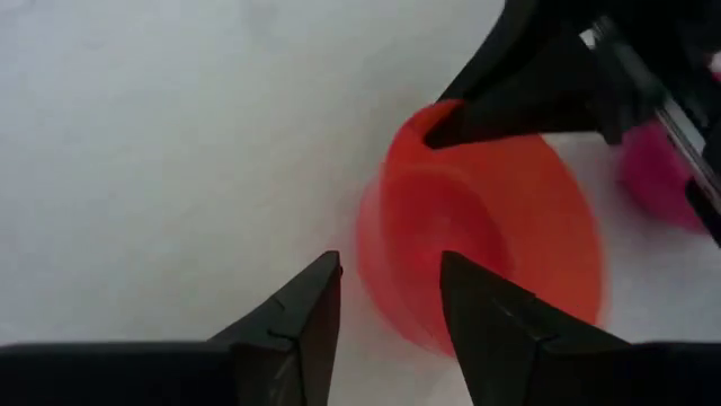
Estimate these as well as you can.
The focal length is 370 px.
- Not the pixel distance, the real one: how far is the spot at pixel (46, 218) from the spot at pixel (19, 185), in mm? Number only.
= 20
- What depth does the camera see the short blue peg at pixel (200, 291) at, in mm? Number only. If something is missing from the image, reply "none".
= none
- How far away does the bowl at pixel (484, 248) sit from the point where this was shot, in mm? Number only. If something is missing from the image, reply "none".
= 179
